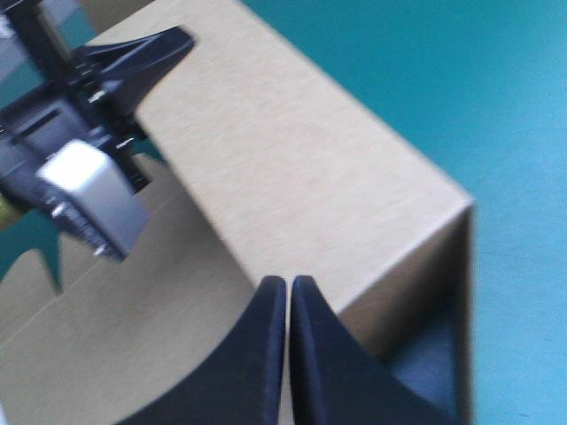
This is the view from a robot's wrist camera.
**Question:** Point to the box. (Use "absent" if it's out of view.)
**Answer:** [292, 150]

